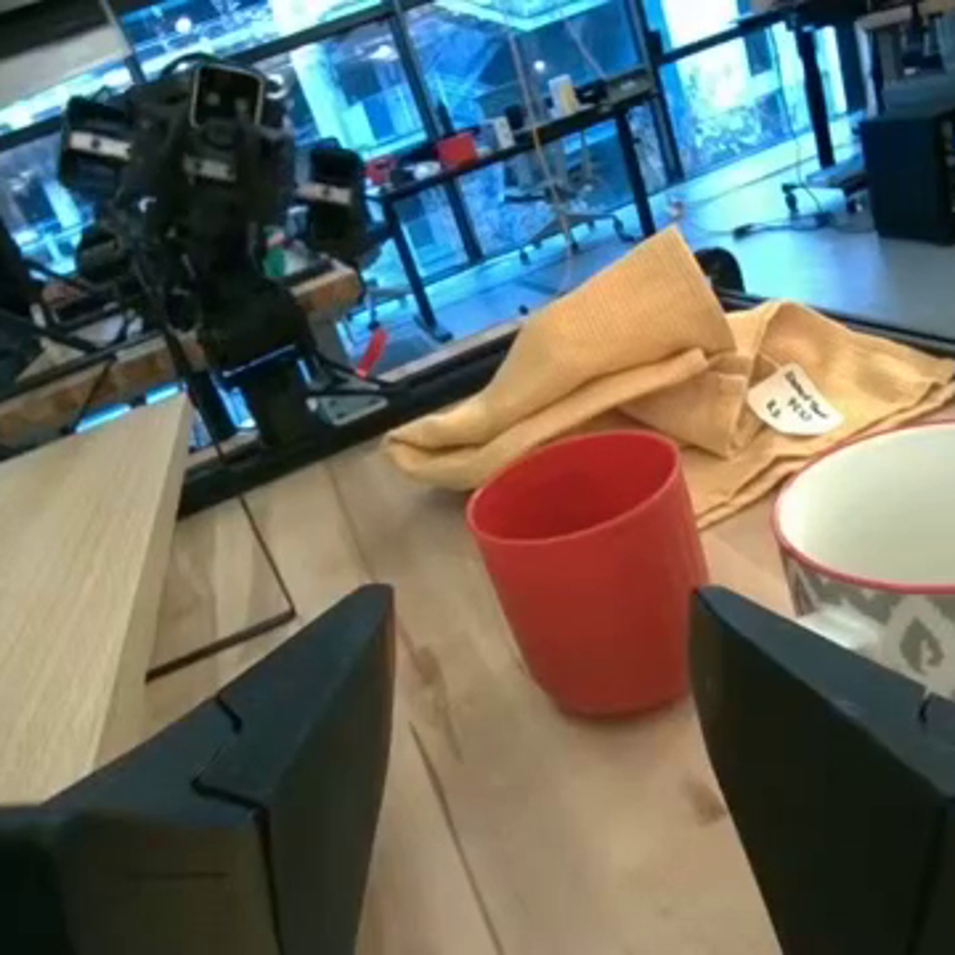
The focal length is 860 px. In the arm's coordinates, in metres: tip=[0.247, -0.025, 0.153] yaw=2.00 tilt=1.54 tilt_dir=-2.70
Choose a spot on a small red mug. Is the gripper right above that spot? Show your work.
Small red mug: at (598, 569)
Spot straight below the gripper: below the image
Gap right in the image ≈ -0.001 m
Gap up in the image ≈ 0.173 m
Image right, in the arm's axes = (cos(yaw), sin(yaw)) = (cos(2.00), sin(2.00)) = (-0.416, 0.909)
Image up, in the arm's axes = (-sin(yaw), cos(yaw)) = (-0.909, -0.416)
Move = gap right · image right + gap up · image up = -0.001 · (-0.416, 0.909) + 0.173 · (-0.909, -0.416) = (-0.157, -0.073) m
New position = tip + move = (0.247, -0.025) + (-0.157, -0.073) = (0.090, -0.098) m
Distance to move = √((-0.157)² + (-0.073)²) = 0.173 m
Lined up (within 0.02 m)? 0.173 ≥ 0.02, so no
